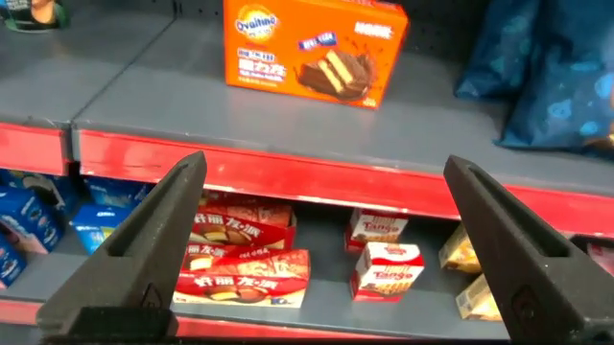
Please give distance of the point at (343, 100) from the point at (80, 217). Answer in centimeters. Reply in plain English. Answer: Straight-line distance, the point at (343, 100) to the point at (80, 217): 48.5 centimeters.
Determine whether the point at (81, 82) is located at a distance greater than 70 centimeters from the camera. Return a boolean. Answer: false
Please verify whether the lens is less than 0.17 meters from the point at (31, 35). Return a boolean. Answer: false
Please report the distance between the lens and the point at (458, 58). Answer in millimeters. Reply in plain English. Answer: Along the camera's viewing axis, the point at (458, 58) is 523 millimeters out.
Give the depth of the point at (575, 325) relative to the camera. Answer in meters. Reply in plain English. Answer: The point at (575, 325) has a depth from the camera of 0.063 meters.
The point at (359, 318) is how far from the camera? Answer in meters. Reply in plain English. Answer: In camera coordinates, the point at (359, 318) has a depth of 0.574 meters.
